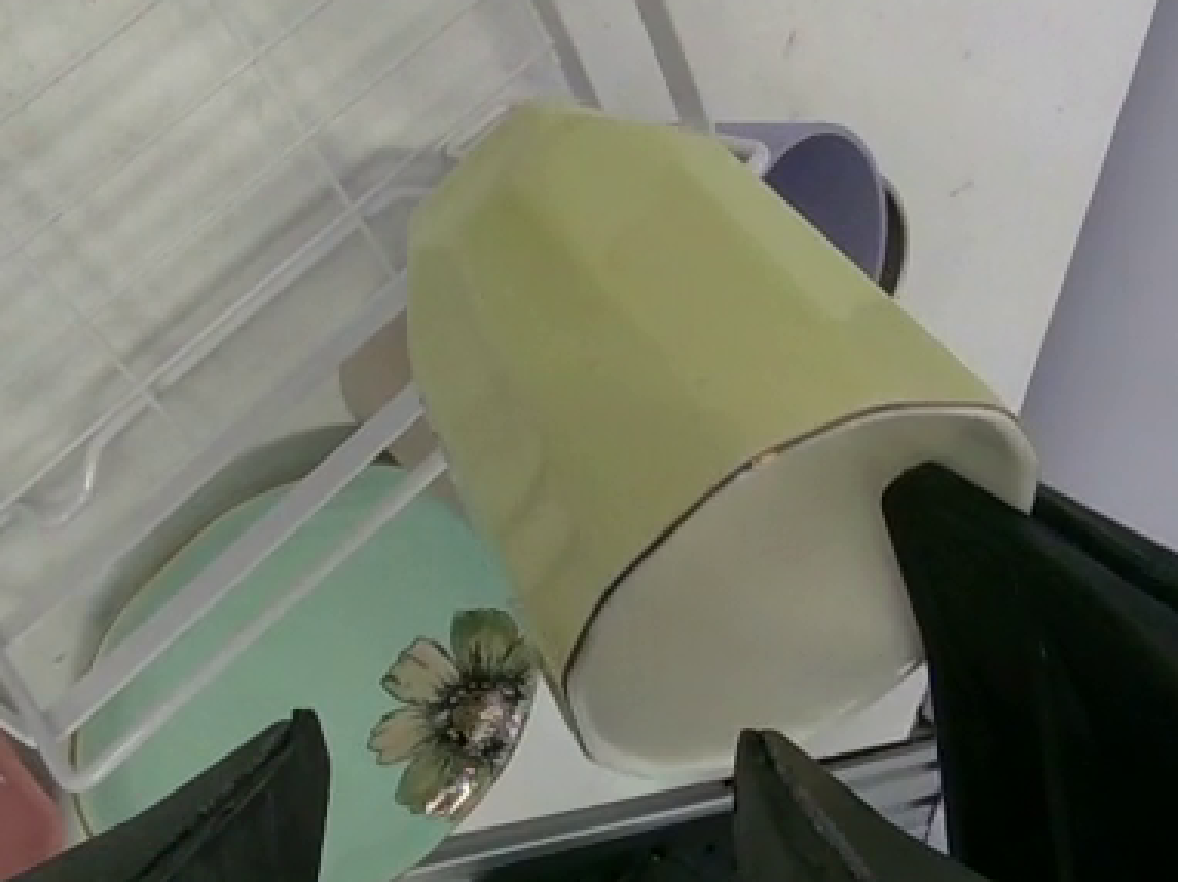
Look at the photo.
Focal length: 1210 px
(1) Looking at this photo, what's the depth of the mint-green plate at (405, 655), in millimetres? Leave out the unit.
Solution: 502
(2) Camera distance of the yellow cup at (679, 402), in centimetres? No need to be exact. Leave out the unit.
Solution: 17
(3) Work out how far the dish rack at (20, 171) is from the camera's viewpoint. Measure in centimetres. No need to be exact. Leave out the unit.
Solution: 35
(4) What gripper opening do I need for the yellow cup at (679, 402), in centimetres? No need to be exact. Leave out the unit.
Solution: 7
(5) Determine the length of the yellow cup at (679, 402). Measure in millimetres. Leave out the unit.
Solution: 122
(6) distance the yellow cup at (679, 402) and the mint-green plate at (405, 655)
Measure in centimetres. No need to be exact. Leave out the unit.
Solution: 35
